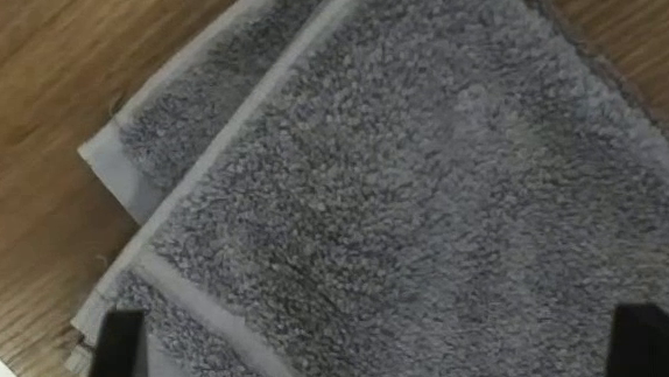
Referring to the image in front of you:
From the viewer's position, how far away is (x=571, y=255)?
0.240 m

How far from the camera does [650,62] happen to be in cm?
26.3

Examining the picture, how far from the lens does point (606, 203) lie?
23.5 cm

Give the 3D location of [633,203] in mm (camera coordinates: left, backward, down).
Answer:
(-77, -233, 4)

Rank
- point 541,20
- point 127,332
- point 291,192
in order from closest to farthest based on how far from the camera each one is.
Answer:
point 127,332 → point 541,20 → point 291,192

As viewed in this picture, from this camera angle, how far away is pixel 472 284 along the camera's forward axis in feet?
0.826

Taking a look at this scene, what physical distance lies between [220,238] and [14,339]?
102mm

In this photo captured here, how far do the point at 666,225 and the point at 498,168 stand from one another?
0.045m

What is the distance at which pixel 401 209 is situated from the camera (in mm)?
250

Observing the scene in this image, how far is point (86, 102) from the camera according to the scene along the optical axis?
0.270m

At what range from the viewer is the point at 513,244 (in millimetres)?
245

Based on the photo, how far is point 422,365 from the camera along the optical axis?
0.263 metres

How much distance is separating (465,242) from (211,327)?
84 mm

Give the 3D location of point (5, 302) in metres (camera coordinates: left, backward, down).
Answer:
(0.120, -0.298, 0.041)

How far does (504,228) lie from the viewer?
245 mm

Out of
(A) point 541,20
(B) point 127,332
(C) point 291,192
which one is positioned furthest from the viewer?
(C) point 291,192

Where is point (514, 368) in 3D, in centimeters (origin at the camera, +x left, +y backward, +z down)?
(-5.2, -25.6, 5.3)

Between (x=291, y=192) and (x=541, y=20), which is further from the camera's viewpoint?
(x=291, y=192)

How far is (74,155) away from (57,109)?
0.053ft

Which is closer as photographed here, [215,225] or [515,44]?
[515,44]

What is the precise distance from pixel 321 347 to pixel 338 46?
0.093m

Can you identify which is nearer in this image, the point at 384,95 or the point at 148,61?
the point at 384,95

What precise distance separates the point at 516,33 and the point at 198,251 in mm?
112
